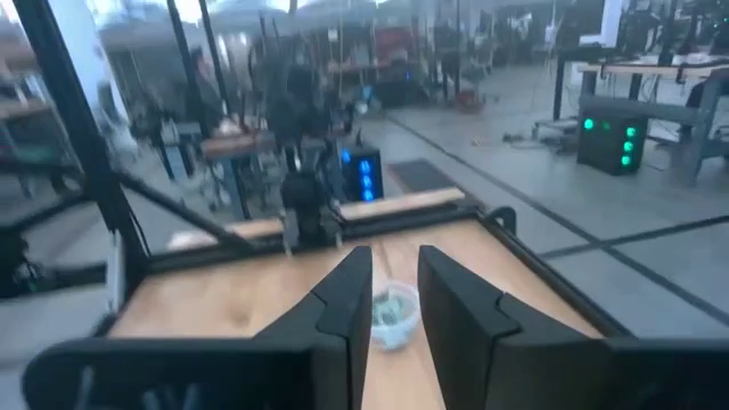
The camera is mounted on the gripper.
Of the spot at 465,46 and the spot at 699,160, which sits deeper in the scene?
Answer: the spot at 465,46
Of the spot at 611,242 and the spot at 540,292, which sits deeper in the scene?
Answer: the spot at 611,242
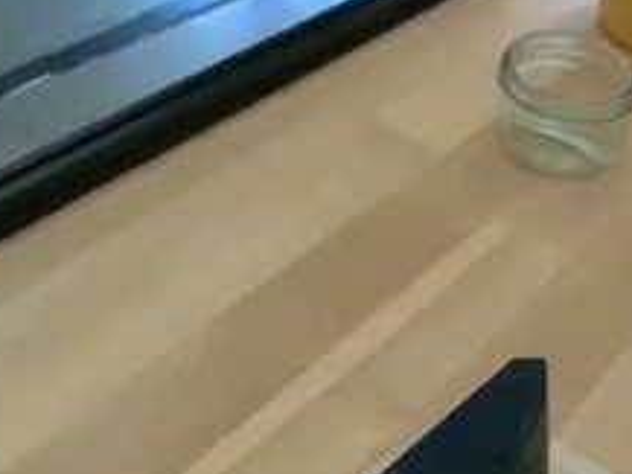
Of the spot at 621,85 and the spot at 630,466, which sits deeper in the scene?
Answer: the spot at 621,85
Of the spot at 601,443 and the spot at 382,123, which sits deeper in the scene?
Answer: the spot at 382,123
